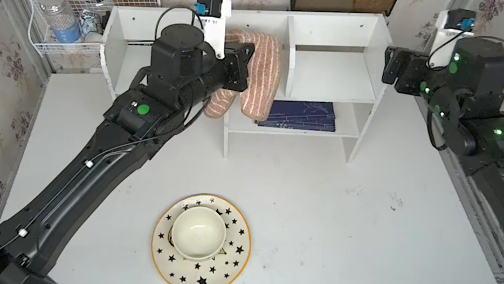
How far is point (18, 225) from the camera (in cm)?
42.3
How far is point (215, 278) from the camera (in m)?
0.822
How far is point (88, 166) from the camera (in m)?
0.459
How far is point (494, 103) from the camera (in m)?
0.509
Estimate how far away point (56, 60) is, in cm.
123.1
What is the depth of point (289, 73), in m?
0.779
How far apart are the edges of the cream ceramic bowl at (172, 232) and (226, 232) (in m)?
0.119
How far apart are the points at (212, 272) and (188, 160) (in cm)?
28.8
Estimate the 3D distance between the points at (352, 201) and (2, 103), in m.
0.893
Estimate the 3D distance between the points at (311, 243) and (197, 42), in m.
0.598
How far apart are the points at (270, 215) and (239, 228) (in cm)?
8.5
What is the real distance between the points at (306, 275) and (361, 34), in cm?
53.7
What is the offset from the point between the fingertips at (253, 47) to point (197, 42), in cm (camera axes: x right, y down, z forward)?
-8.4, 2.2, -18.3
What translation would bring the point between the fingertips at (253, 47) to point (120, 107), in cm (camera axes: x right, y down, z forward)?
-18.4, 10.4, -17.6
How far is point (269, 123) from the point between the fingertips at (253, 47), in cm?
28.9
